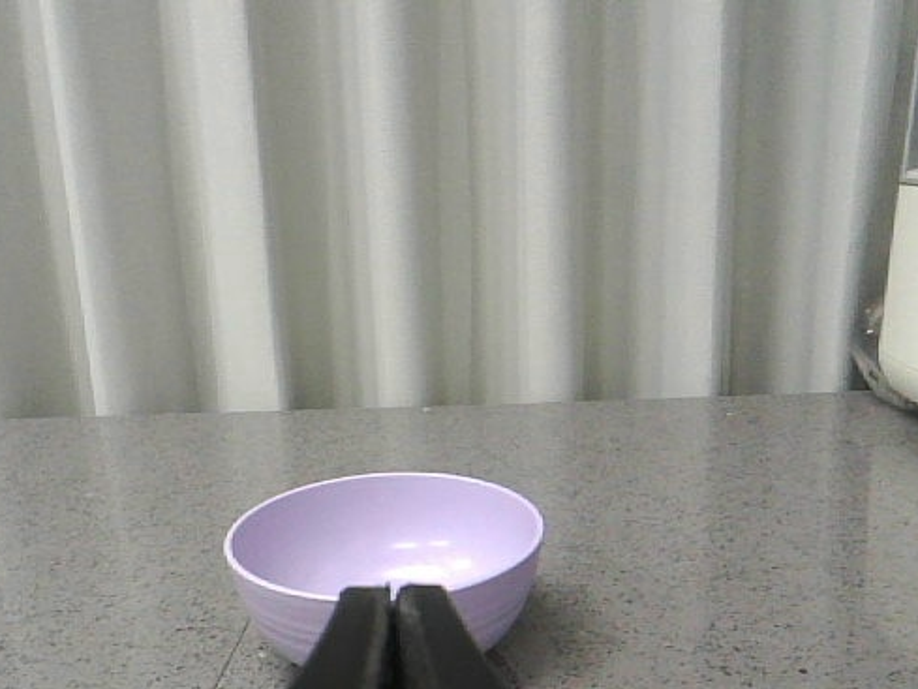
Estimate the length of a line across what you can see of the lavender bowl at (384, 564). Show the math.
Physical size ≈ 11.4 cm
Endpoints: (235, 576), (537, 552)
Apparent size = √((537 - 235)² + (576 - 552)²) = 303 px
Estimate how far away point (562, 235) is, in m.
0.75
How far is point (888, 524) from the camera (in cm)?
49.9
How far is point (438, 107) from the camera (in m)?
0.75
